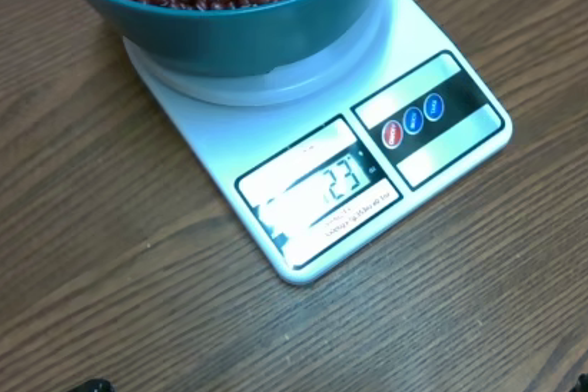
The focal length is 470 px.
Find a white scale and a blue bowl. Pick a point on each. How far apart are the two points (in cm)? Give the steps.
White scale: at (332, 140), depth ~ 24.2 cm
Blue bowl: at (236, 42), depth ~ 18.3 cm
Gap across the image ~ 4.5 cm
Depth gap = 24.2 - 18.3 = 5.9 cm
Total distance = sqrt(gap across the image**2 + depth gap**2) = sqrt(4.5**2 + 5.9**2) = 7.4 cm
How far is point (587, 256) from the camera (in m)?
0.251
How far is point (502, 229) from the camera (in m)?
0.253
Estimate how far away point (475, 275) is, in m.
0.246
